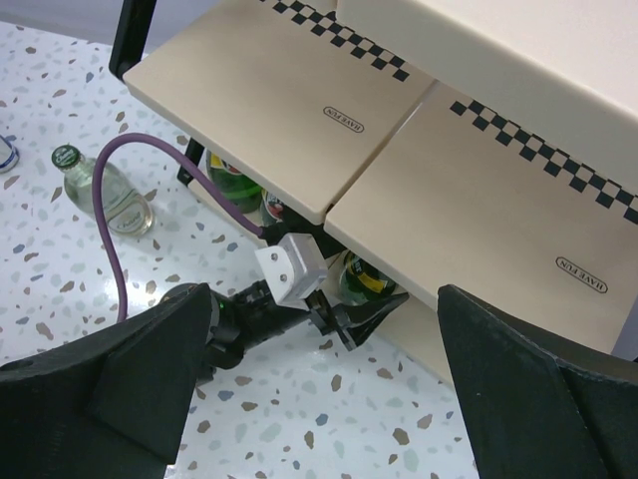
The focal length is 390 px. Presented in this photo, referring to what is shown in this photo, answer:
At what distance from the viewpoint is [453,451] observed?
46.3 cm

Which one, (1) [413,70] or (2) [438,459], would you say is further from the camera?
(2) [438,459]

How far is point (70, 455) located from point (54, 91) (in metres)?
0.749

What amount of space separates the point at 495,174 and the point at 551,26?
0.773ft

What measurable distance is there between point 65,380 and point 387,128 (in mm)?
320

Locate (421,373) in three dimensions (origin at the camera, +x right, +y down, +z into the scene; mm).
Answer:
(119, 161, 493)

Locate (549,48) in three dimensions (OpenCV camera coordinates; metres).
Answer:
(0.063, -0.055, 0.109)

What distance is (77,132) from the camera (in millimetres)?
606

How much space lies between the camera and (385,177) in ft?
1.070

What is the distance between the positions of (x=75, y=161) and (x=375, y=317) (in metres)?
0.350

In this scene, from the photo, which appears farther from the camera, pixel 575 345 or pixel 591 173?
pixel 591 173

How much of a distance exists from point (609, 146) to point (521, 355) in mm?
71

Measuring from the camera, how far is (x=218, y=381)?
484 mm

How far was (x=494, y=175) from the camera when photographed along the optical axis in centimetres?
33.3

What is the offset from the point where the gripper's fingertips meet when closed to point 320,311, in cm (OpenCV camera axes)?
(-0.5, 4.4, 21.9)

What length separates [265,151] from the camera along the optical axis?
33.0cm

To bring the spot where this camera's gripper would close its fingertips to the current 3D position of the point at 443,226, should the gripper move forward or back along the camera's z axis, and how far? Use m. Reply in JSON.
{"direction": "forward", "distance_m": 0.163}

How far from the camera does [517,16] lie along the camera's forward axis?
4.45 inches

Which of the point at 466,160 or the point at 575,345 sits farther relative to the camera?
the point at 466,160

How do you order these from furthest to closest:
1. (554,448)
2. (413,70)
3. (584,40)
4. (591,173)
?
1. (413,70)
2. (591,173)
3. (584,40)
4. (554,448)

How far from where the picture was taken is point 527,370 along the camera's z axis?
3.23 inches

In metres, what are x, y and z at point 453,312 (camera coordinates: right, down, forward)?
(0.042, 0.023, 0.131)

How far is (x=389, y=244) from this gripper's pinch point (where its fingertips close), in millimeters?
163

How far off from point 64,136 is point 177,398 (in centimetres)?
64.5

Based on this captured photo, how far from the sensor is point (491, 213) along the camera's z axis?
12.58 inches

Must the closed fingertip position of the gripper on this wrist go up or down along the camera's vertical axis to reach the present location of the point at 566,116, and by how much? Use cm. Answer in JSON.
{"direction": "up", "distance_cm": 5.6}

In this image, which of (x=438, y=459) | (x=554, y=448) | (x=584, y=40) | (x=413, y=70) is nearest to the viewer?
(x=554, y=448)
